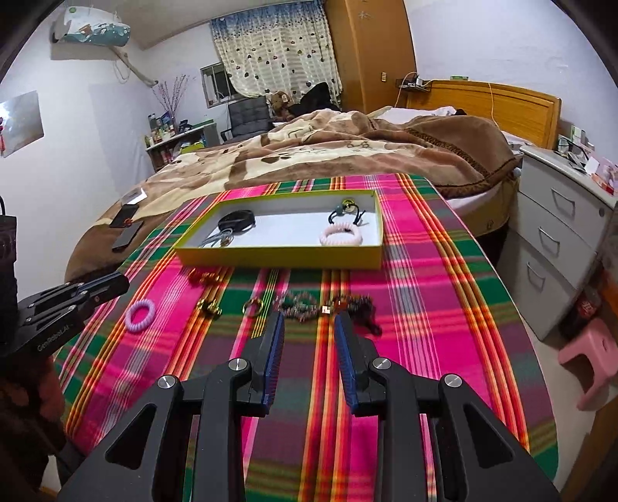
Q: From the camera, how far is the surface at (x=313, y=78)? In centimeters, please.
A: 213 centimeters
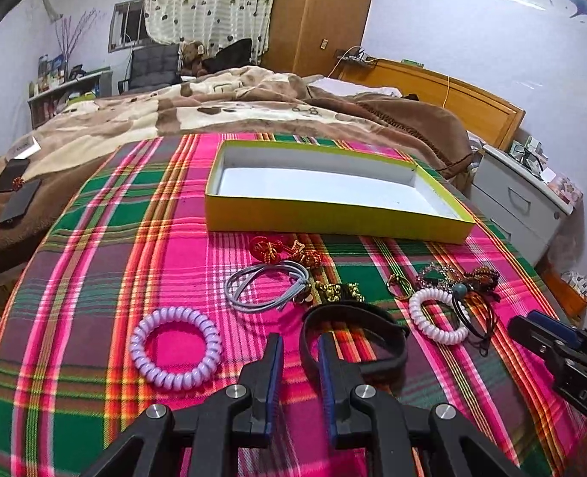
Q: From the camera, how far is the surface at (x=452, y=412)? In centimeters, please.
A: 5 centimeters
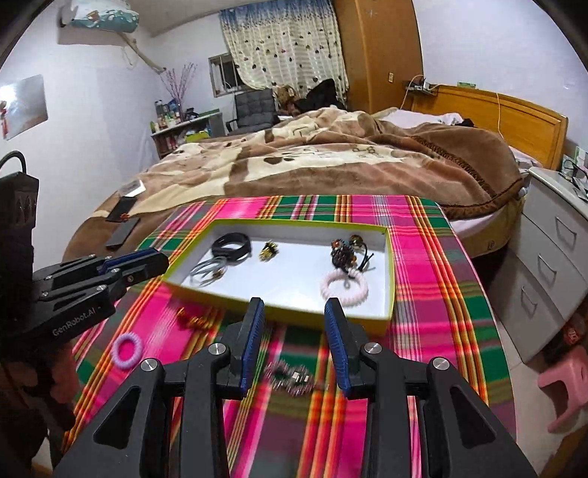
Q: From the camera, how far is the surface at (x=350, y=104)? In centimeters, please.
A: 220 centimeters
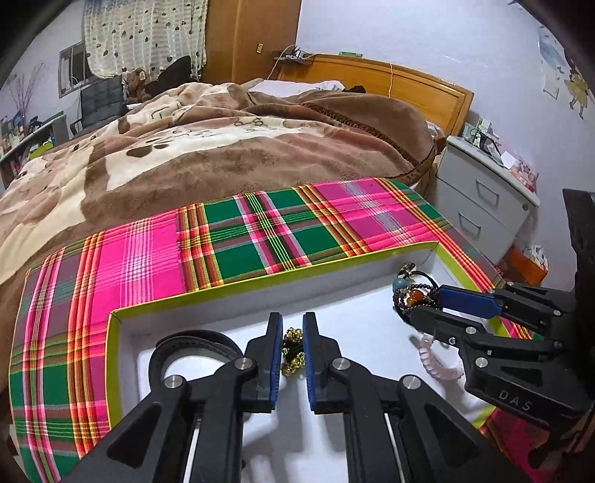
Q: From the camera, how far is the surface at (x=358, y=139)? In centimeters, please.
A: 63 centimeters
